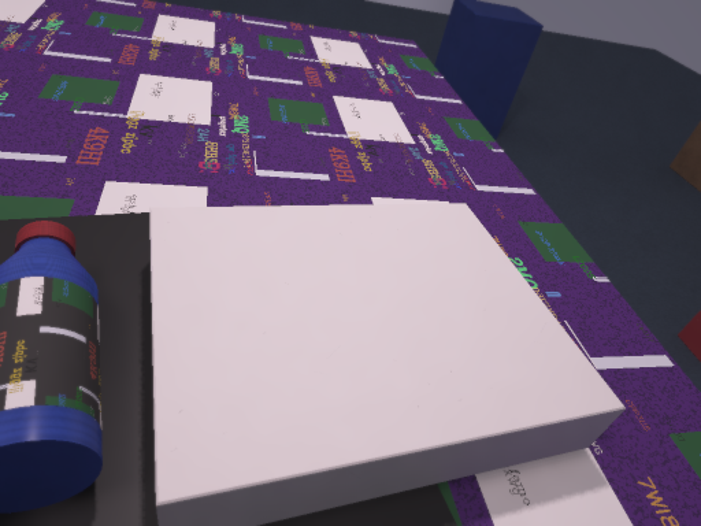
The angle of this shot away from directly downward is 51°.
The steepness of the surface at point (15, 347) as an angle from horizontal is 5°.
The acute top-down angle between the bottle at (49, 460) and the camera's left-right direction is 69°.
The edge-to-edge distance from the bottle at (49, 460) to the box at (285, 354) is 2.1 cm.
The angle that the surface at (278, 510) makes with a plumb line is 0°.
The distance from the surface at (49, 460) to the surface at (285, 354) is 10.4 cm.
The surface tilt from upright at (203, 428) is 90°.
